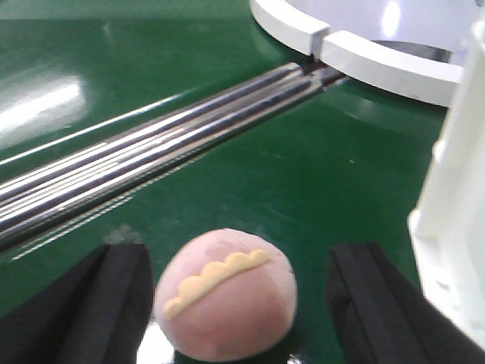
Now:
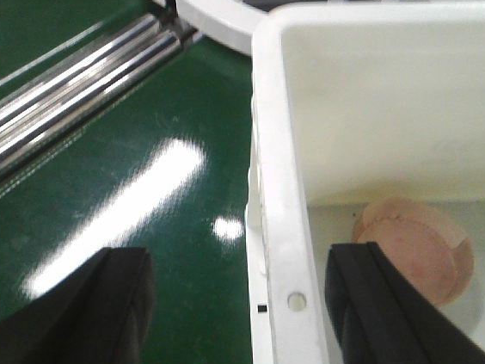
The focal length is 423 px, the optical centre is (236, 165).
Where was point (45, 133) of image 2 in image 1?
[197, 141]
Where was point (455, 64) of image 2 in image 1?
out of view
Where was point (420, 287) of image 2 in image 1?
out of view
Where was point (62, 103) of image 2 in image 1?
[213, 121]
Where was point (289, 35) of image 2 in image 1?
out of view
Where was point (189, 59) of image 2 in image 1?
[333, 96]
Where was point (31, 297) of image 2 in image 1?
hidden
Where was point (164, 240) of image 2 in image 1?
[316, 239]
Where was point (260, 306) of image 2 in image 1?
hidden
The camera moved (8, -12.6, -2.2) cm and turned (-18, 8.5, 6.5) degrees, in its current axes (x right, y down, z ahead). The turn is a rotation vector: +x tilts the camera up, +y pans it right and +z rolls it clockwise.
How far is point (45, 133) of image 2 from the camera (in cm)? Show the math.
Match in image 1: (197, 141)
Lens distortion: small
Without the rotation = (197, 141) rotated by (18, -8.5, -6.5) degrees = (116, 7)
Shift in y = 7 − 133 = -126 px
Pixels from centre = 7 − 165 = -158 px
Depth = (focal length × move down − pixels from centre × move ahead) ÷ shift = (423 × (-12.6) − (-158) × (-2.2)) ÷ (-126) = (-5329.8 − 347.6) ÷ (-126) = -5677.4 ÷ (-126) = 45.1 cm
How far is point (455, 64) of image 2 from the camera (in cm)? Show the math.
Match in image 1: out of view, so can't triangulate
Depth ≈ 24.1 cm
